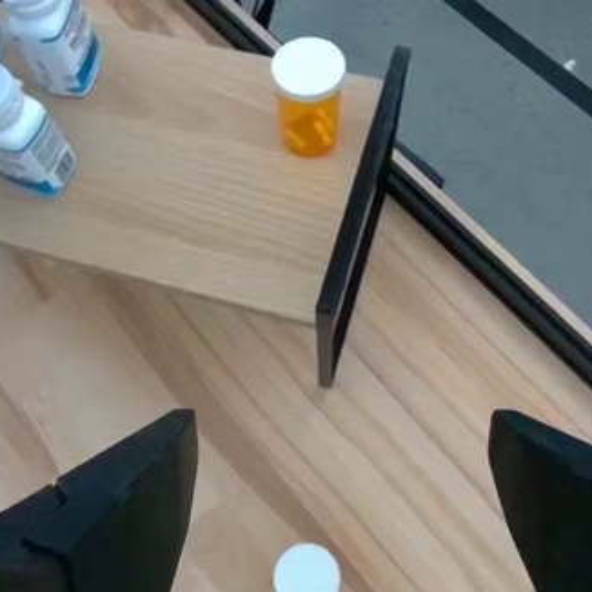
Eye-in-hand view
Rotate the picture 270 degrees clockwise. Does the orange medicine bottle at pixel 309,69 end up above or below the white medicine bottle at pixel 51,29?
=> Above.
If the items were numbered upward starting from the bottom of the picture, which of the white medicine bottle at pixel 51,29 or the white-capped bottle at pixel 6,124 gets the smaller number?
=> The white-capped bottle.
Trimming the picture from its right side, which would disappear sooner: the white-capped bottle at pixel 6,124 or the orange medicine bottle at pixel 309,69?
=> The orange medicine bottle.
